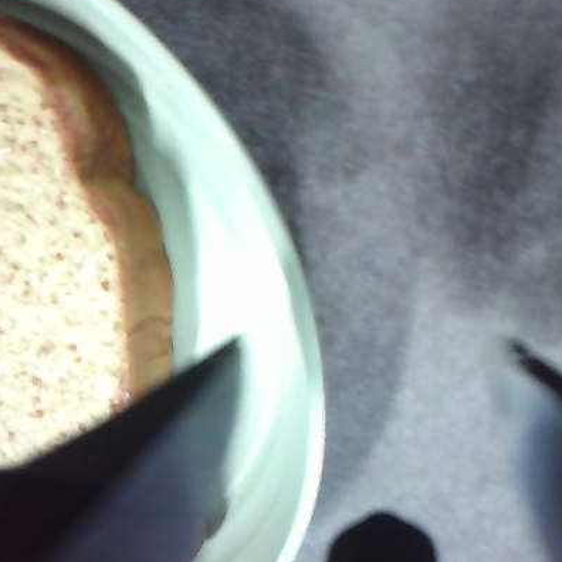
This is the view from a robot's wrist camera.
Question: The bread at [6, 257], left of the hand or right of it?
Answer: Left

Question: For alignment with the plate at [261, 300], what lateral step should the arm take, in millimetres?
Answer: Left: 27 millimetres

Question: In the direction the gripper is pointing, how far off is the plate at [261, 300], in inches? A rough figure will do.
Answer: 1 inch

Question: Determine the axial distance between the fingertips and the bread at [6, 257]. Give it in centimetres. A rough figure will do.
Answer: 3 centimetres

